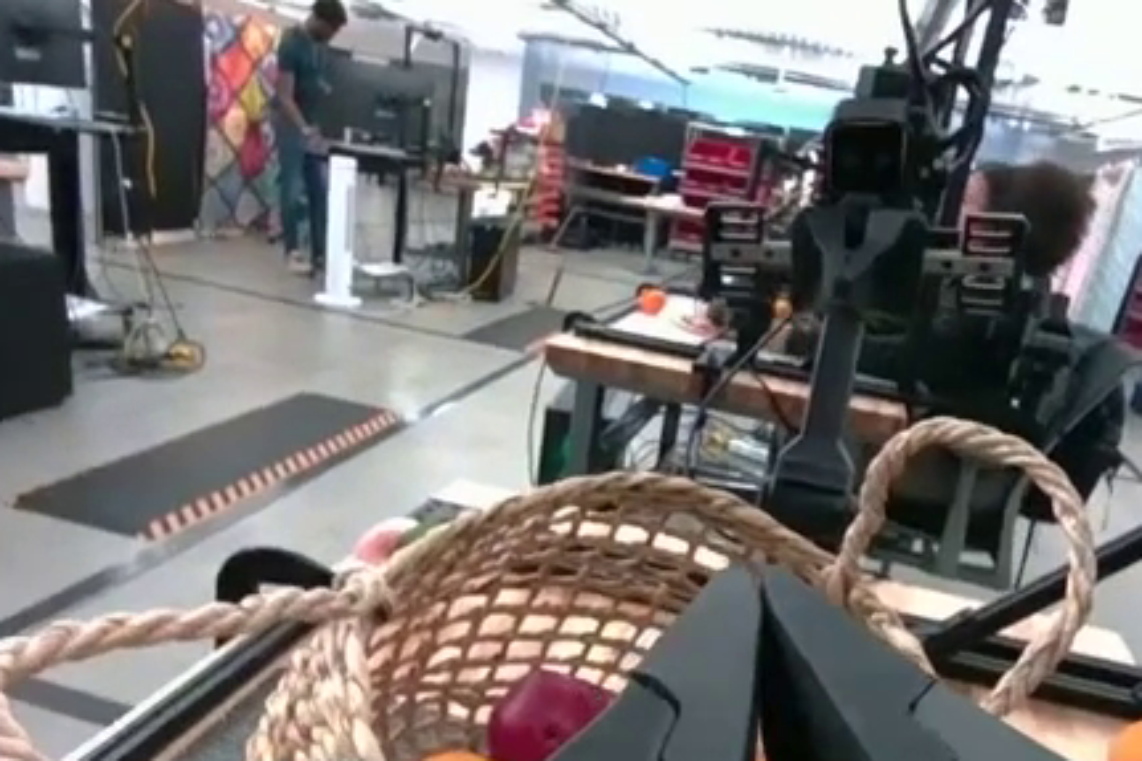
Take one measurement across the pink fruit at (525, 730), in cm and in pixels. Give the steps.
Real size ≈ 6.4 cm
Edges: (497, 759), (576, 680)
Size in the image = √((576 − 497)² + (759 − 680)²) = 112 px
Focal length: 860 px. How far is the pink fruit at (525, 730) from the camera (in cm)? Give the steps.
Distance from the camera = focal length × real size ÷ size in the image = 860 × 6.4 ÷ 112 = 49.1 cm
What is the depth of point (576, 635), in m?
0.53
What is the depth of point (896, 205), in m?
0.50
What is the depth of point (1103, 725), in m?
0.76
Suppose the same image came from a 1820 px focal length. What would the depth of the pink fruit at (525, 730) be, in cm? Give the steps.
Distance from the camera = focal length × real size ÷ size in the image = 1820 × 6.4 ÷ 112 = 104.0 cm
